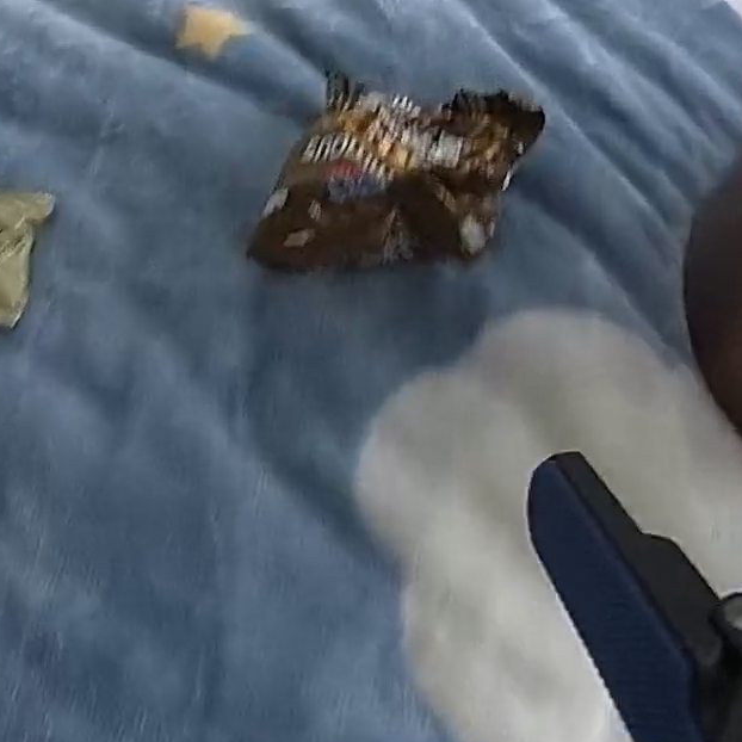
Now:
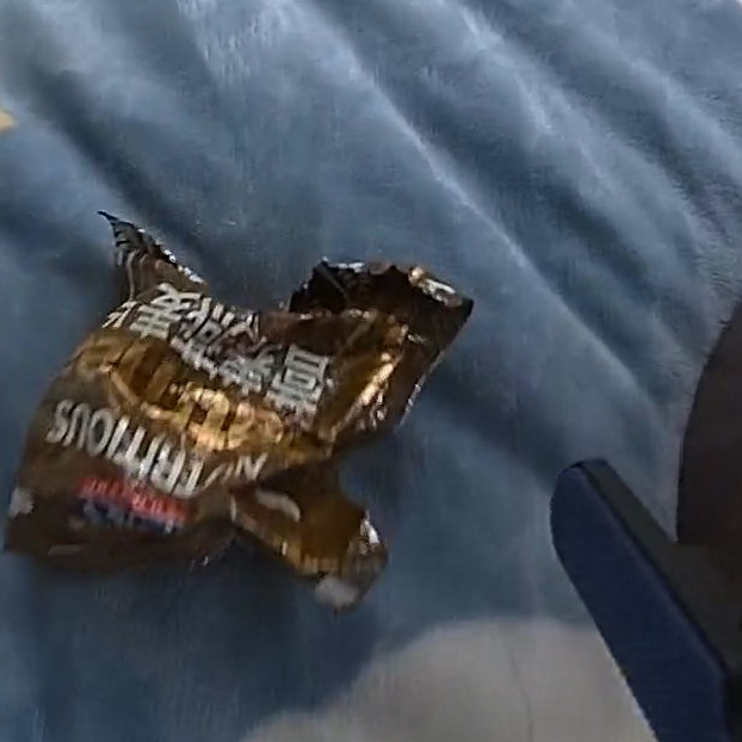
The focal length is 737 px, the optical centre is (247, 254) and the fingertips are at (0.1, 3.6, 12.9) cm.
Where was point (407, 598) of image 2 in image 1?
[508, 289]
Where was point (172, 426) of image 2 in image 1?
[378, 152]
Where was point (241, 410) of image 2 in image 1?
[415, 154]
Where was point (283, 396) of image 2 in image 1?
[439, 153]
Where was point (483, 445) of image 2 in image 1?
[553, 221]
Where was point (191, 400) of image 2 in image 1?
[390, 139]
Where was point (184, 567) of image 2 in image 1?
[365, 264]
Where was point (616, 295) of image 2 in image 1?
[635, 155]
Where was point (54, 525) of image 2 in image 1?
[297, 214]
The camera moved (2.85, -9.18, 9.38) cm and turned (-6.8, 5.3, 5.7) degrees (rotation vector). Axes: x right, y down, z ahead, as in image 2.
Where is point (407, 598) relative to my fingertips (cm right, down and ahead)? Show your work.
Same point in image 1: (508, 289)
Lens distortion: too large to triangulate
Depth by eye ≈ 13.7 cm
Right of the camera ≈ 3.3 cm
Down from the camera ≈ 7.1 cm
Offset = (right, down, depth) - fingertips = (3.3, 7.1, 13.7) - (0.1, 3.6, 12.9) = (3.2, 3.5, 0.8) cm
Between the fingers? no
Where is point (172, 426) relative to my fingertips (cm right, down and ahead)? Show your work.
Same point in image 1: (378, 152)
Lens distortion: small
With the camera's turn undone = (378, 152) rotated by (6.8, -5.3, -5.7) degrees = (296, 53)
Parallax in y = 53 - 426 = -373 px
Pixels from centre = 53 - 254 = -201 px
Depth = (focal length × move down - pixels from centre × move ahead) / parallax = (737 × (-9.18) - (-201) × 9.38) / (-373) = (-6765.66 - (-1885.38)) / (-373) = -4880.28 / (-373) = 13.1 cm
Right of the camera = (x - centre x) × depth / focal length = (172 - 247) × 13.1 / 737 = -1.3 cm
Down from the camera = (y - centre y) × depth / focal length = (426 - 254) × 13.1 / 737 = 3.1 cm
Offset = (right, down, depth) - fingertips = (-1.3, 3.1, 13.1) - (0.1, 3.6, 12.9) = (-1.4, -0.5, 0.2) cm
Between the fingers? yes
